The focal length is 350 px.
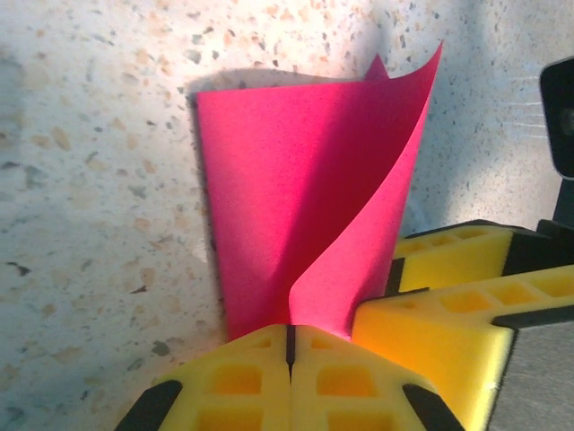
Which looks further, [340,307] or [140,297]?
[340,307]

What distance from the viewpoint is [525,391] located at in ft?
0.251

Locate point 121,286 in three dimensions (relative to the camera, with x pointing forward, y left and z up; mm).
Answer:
(70, 33, -14)

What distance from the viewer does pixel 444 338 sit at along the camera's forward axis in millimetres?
81

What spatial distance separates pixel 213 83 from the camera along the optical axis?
0.075 m

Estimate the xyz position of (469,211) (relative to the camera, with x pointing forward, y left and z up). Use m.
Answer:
(0.216, -0.114, 0.002)

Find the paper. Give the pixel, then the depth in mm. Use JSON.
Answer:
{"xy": [305, 198], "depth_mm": 95}

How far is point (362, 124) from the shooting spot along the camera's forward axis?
0.341ft

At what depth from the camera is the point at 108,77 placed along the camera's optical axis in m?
0.060

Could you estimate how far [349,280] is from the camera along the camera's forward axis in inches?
3.92

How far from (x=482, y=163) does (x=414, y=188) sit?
92 mm

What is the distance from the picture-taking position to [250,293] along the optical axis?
0.090 meters

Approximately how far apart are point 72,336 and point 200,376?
2.5 cm

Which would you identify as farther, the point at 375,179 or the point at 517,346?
the point at 375,179

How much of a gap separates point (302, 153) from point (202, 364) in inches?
2.19

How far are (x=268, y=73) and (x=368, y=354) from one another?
0.068 m

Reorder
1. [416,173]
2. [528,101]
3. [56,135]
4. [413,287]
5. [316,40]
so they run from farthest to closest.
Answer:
1. [528,101]
2. [416,173]
3. [413,287]
4. [316,40]
5. [56,135]

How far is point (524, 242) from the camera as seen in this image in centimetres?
12.6
